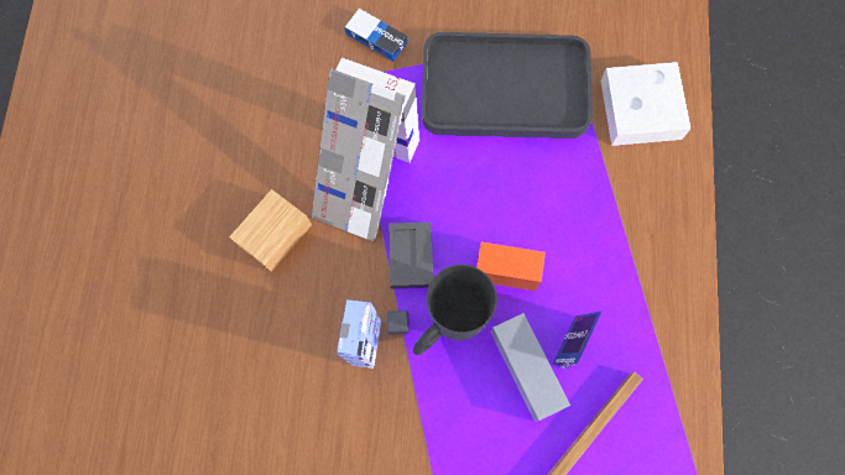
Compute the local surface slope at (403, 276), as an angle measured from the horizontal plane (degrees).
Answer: 0
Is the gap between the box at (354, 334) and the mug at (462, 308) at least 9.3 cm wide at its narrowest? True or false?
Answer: False
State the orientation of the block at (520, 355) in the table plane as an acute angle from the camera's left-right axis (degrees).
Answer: 65
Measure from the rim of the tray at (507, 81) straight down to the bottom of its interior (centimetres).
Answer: 1.3
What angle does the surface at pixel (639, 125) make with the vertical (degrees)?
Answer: 89
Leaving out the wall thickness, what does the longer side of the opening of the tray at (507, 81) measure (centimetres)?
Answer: 19.5
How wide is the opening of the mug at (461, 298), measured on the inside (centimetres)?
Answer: 6.8
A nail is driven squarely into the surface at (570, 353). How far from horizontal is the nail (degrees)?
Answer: 13
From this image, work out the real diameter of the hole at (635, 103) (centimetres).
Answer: 1.8
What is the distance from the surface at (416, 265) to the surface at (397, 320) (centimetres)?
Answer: 7.0
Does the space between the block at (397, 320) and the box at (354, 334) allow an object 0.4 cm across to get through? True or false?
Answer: True
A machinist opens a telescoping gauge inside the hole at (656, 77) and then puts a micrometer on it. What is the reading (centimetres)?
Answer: 2.1
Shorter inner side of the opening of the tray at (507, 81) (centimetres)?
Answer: 12.1
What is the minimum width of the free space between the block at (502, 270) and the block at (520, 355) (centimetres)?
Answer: 3.5
